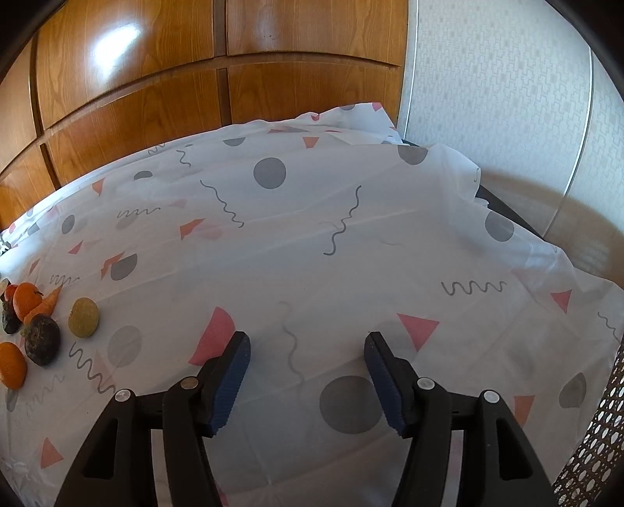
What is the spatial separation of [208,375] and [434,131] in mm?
549

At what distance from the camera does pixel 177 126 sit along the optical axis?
31.8cm

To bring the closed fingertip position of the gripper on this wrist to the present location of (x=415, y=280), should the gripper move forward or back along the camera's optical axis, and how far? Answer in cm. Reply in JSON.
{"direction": "forward", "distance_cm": 2.4}

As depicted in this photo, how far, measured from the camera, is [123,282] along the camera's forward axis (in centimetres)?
14.7

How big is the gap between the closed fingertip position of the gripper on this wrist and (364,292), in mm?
46

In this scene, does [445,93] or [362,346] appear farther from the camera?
[445,93]

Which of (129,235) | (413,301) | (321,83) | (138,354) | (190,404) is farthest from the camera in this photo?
(321,83)

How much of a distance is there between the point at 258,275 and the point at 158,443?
11.9 centimetres

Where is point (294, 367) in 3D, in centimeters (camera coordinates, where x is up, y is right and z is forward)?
(-4.8, -0.6, 11.3)

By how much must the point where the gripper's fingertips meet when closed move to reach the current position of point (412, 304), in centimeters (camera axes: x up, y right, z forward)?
(1.6, 6.6, 1.1)

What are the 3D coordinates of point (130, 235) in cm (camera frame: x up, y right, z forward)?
(3.7, -17.5, 19.0)

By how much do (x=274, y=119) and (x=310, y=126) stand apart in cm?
9.8

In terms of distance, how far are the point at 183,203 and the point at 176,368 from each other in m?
0.18

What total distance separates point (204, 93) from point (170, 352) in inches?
16.03

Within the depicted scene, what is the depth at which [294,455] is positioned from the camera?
0.08 m

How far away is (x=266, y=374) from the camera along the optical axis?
11.1cm

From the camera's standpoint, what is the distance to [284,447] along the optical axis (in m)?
0.09

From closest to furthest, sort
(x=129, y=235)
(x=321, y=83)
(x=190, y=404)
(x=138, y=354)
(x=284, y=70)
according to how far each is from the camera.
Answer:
(x=190, y=404), (x=138, y=354), (x=129, y=235), (x=284, y=70), (x=321, y=83)

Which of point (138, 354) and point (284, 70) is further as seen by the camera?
point (284, 70)

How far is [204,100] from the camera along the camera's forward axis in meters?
0.31

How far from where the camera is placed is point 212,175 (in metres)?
0.21

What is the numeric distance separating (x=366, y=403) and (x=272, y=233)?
137 mm

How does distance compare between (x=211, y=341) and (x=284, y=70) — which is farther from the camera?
(x=284, y=70)

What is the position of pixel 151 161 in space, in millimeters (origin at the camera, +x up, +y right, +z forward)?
(149, -208, 249)

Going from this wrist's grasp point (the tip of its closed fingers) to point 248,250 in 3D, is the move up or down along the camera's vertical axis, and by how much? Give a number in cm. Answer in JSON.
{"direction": "up", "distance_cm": 5.2}

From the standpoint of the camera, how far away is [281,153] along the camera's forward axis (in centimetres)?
20.5

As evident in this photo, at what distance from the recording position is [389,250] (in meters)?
0.17
